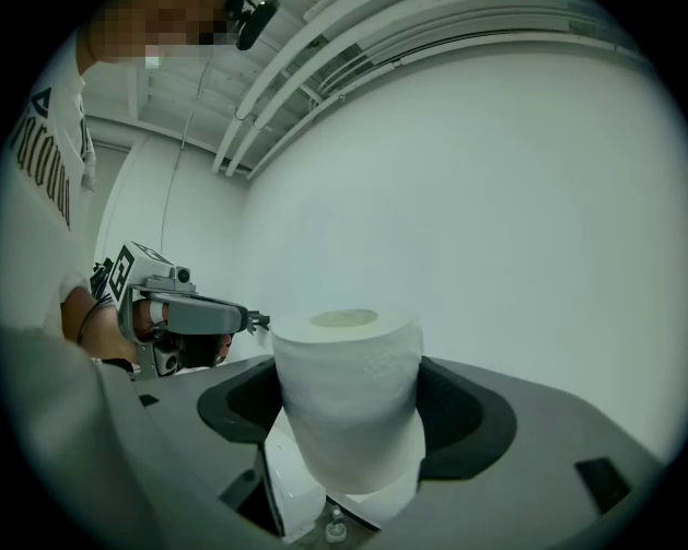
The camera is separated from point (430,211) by 17.2 in.
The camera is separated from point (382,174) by 22.1 in.
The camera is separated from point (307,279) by 29.2 in.
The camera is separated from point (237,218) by 67.4 in.
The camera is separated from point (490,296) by 12.3 in.
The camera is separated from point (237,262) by 59.2 in.
